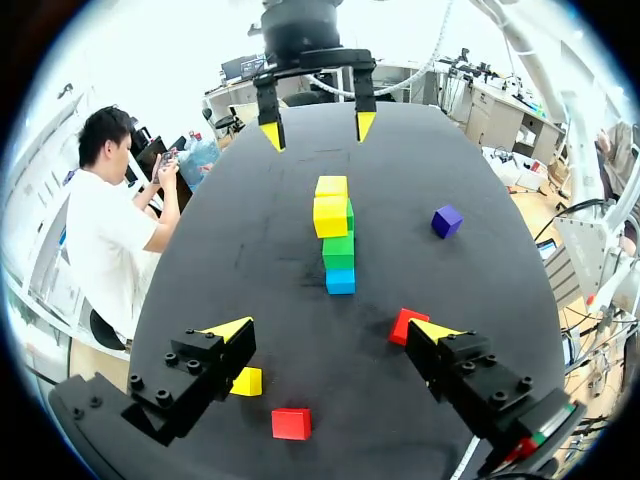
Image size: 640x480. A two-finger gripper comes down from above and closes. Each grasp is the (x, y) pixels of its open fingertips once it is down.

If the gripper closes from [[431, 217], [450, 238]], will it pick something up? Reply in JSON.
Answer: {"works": true}

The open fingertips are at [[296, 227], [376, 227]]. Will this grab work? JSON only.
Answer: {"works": true}

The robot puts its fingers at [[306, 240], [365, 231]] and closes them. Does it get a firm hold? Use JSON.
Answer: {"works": true}

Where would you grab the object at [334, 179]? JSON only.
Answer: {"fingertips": [[308, 230], [363, 227]]}

